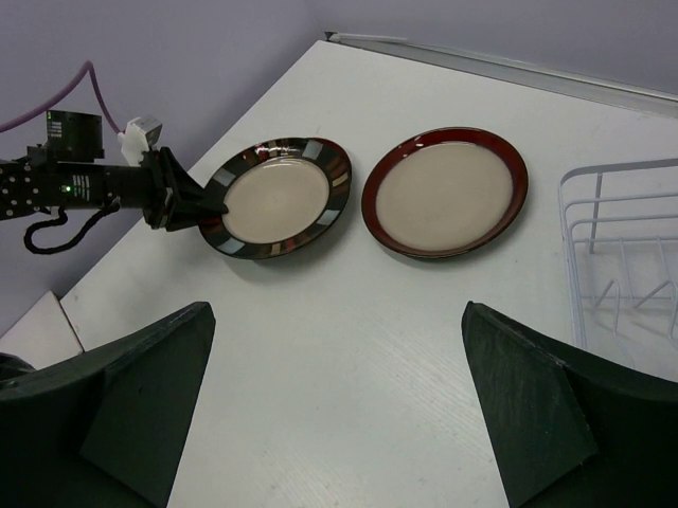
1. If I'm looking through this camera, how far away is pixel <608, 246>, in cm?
42.0 centimeters
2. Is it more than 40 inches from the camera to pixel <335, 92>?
no
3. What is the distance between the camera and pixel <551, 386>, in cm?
8.4 centimeters
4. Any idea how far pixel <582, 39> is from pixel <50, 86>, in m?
0.732 meters
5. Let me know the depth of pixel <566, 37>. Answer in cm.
52.3 centimeters
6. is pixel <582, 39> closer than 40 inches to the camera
yes
